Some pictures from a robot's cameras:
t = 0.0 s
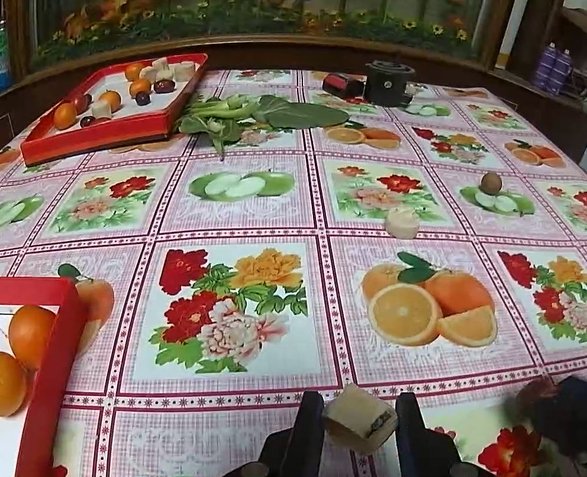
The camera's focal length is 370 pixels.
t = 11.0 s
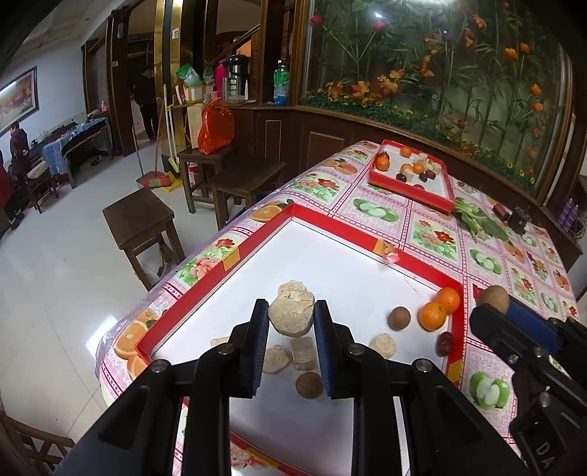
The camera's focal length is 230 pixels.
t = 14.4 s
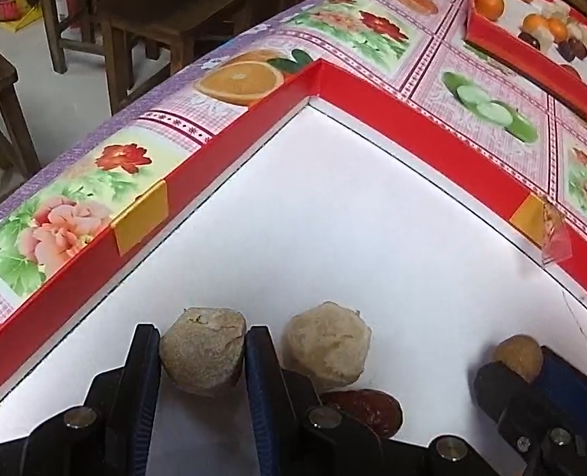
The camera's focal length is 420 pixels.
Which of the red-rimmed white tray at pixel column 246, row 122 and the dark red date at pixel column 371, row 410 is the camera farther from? The red-rimmed white tray
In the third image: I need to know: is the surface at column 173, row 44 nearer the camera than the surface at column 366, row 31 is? No
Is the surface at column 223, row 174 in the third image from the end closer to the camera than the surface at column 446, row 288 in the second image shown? No
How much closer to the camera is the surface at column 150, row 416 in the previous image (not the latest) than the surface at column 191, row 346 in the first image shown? 0.128 m
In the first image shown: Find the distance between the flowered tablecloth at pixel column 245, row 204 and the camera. Approx. 0.260 m
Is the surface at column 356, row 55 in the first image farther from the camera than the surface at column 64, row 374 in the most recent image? Yes
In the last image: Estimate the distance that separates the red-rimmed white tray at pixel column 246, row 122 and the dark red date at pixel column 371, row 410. Approx. 0.109 m
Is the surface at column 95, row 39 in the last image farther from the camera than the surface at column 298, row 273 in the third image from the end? Yes
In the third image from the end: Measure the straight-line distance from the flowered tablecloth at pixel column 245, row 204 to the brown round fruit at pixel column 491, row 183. Approx. 0.215 m
